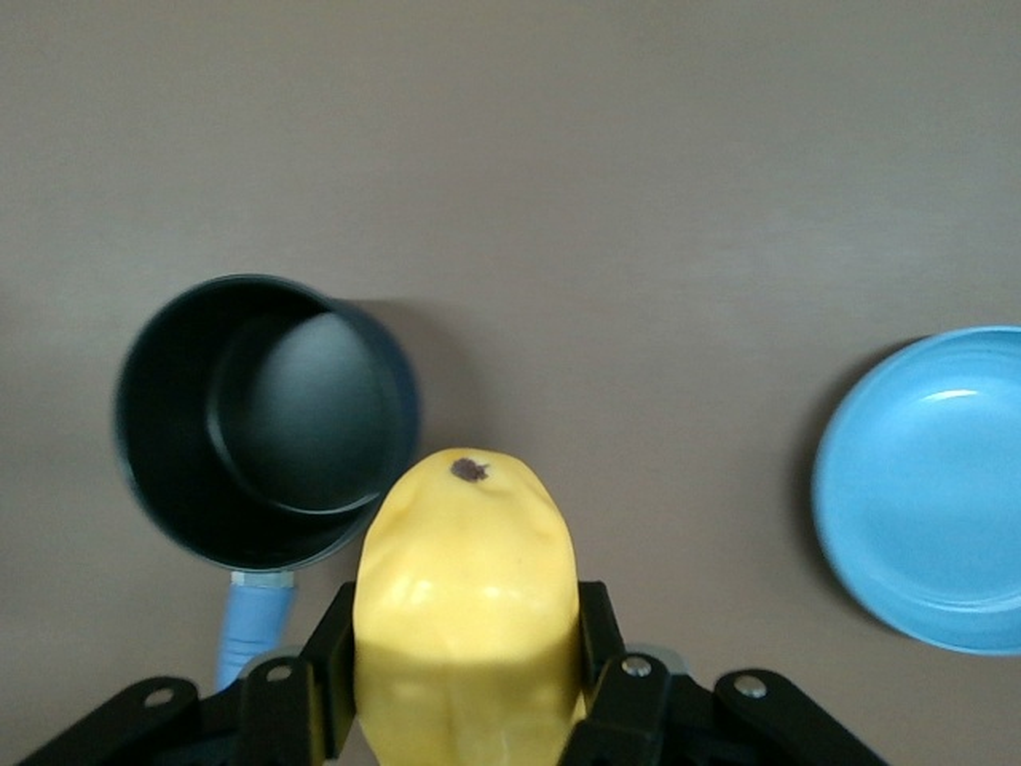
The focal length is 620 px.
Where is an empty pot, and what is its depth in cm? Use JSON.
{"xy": [264, 420], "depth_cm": 42.9}
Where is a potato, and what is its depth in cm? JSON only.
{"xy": [466, 607], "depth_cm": 11.7}
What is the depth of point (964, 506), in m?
0.382
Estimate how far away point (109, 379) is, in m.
0.448
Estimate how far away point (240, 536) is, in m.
0.382
